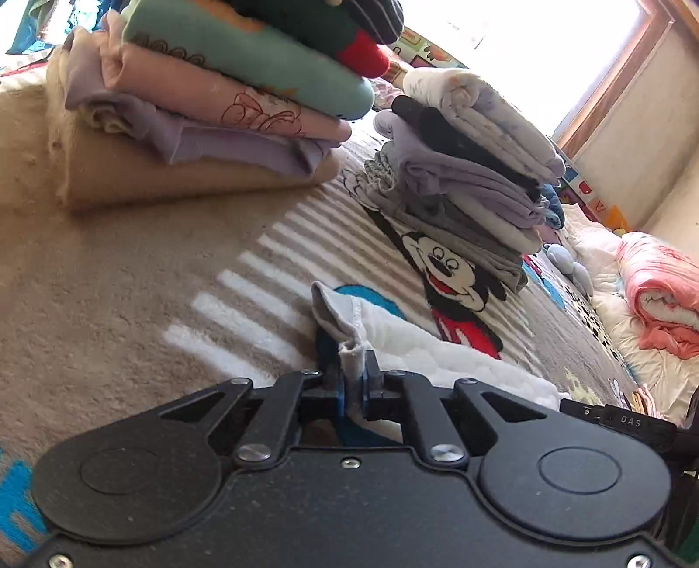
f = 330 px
Query: Tell me: the spot at pixel column 370, row 189 or the spot at pixel column 578, row 114, which is nearer the camera?
Result: spot at pixel column 370, row 189
Query: How much distance separates the camera from the spot at pixel column 595, row 203, in metres? Leave out the unit.
Result: 1.418
Query: The spot at pixel column 538, row 370 or the spot at pixel column 555, row 301: which one is farther away from the camera?
Result: spot at pixel column 555, row 301
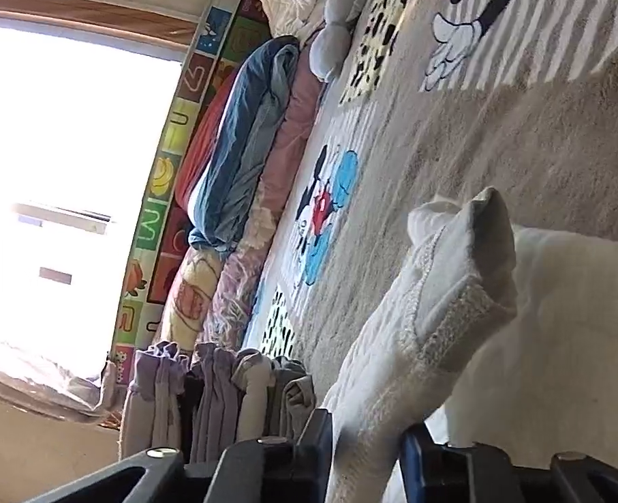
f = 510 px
Query: Tell me: the spot at pixel column 60, row 13 or the spot at pixel column 574, row 198, which is nearer the camera?
Result: spot at pixel column 574, row 198
Query: How much distance separates the camera from the spot at pixel column 40, row 348, in metres? Leave out the unit.
Result: 1.768
Query: The spot at pixel column 210, row 218 or the spot at pixel column 236, row 366: which one is farther away from the camera?
Result: spot at pixel column 210, row 218
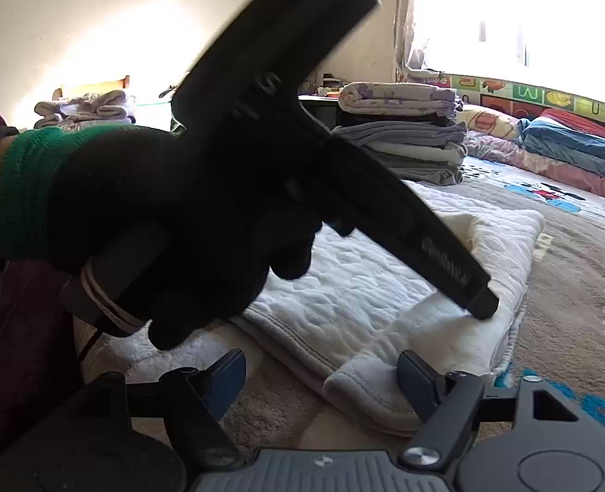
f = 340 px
Query: Tell me: the spot at pixel column 319, row 430 or the spot at pixel column 209, row 102, which is nearer the camera?
Result: spot at pixel column 209, row 102
Query: How much distance separates the camera from the spot at pixel column 584, row 358, in metres? Leave out the unit.
Result: 0.152
Query: The spot at pixel column 404, row 78 or the spot at pixel column 120, row 83: which one is farther away from the camera?
Result: spot at pixel column 404, row 78
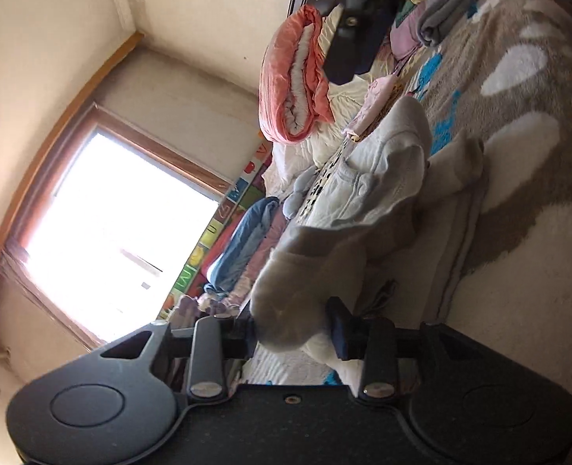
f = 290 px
Query: Tell me: the spot at pixel column 419, row 71 or the spot at pixel column 206, row 213, which is nearer the camera?
Result: spot at pixel column 419, row 71
Query: How much distance separates the camera from the spot at pixel column 337, row 107, in metres? Leave out the unit.
Result: 0.944
Query: The spot at pixel column 325, row 148 or the spot at pixel column 75, row 207: which one is farther away from the camera?
Result: spot at pixel column 75, row 207
